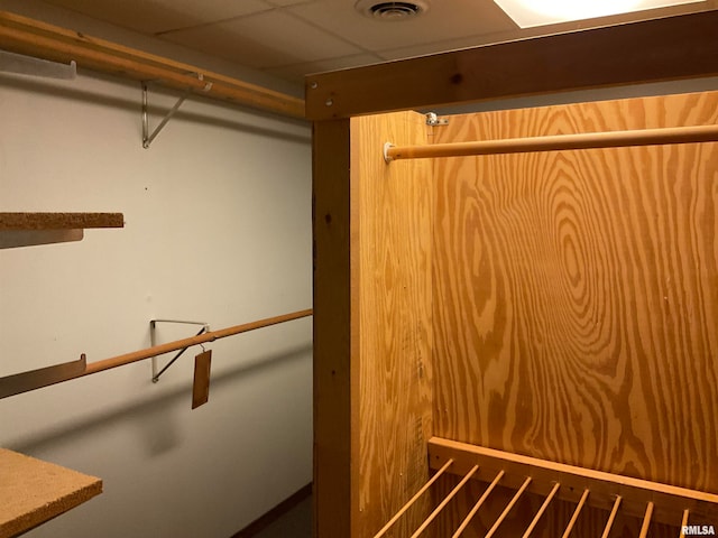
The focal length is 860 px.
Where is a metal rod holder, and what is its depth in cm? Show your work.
Position in the image: (180, 352)
Edges: (153, 382), (187, 322)
Apparent size = √((187 − 153)² + (382 − 322)²) = 69 px
Actual size ≈ 25.9 cm
Depth = focal length × actual size / apparent size = 860 × 25.9 / 69 = 322.8 cm
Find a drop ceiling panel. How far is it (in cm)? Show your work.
Position in the image: (265, 39)
Edges: (164, 35), (361, 50)
Apparent size = √((361 − 164)² + (50 − 35)²) = 198 px
Actual size ≈ 73.0 cm
Depth = focal length × actual size / apparent size = 860 × 73.0 / 198 = 317.1 cm
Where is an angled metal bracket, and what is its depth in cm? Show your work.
Position in the image: (167, 117)
Edges: (143, 131), (203, 75)
Apparent size = √((203 − 143)² + (131 − 75)²) = 82 px
Actual size ≈ 29.6 cm
Depth = focal length × actual size / apparent size = 860 × 29.6 / 82 = 310.4 cm
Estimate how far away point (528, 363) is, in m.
2.406
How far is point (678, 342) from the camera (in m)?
2.259
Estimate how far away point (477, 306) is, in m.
2.465
